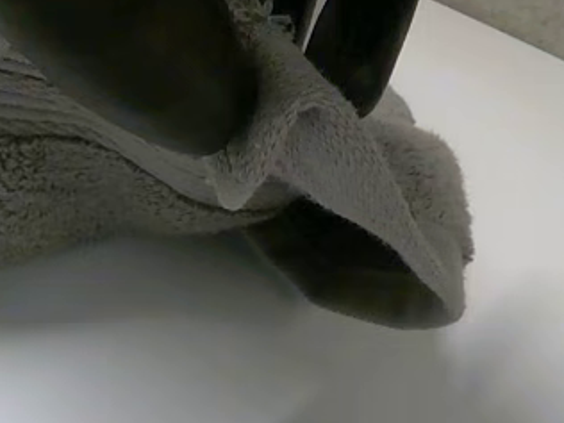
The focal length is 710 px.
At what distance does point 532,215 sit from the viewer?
393 mm

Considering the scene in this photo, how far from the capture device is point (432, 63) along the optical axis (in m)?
0.551

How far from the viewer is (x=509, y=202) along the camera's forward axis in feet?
1.307

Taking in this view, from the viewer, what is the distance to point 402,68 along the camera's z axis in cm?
52.2
